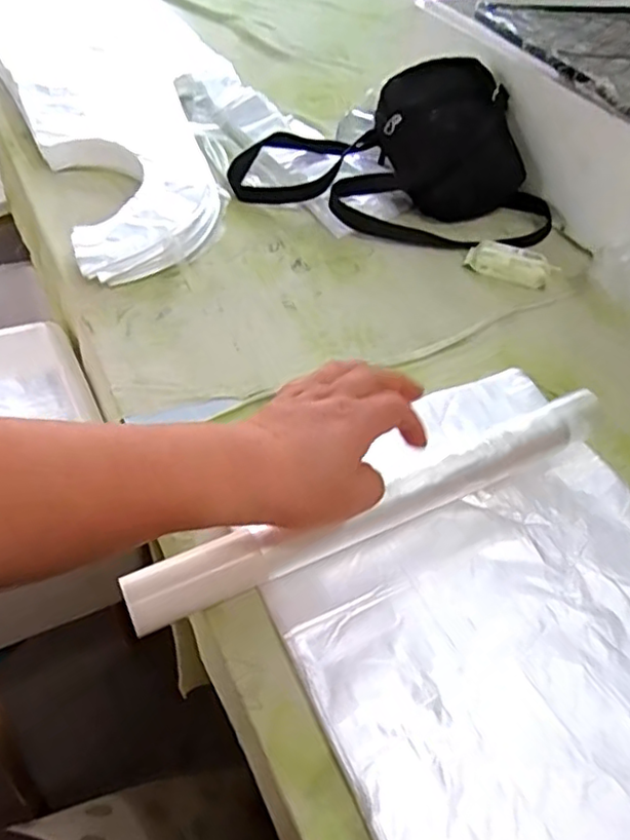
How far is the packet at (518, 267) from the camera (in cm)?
73.3
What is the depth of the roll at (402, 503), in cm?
48.7
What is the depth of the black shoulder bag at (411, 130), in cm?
79.4
